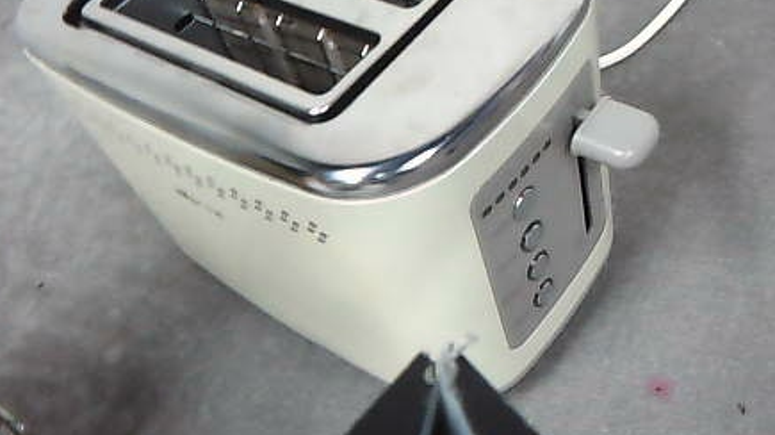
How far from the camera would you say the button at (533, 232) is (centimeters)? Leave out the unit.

32.6

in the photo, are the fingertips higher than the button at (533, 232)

no

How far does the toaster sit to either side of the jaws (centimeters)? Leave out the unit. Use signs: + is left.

4.7

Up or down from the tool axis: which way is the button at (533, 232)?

down

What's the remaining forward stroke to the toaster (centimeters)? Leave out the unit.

13.6

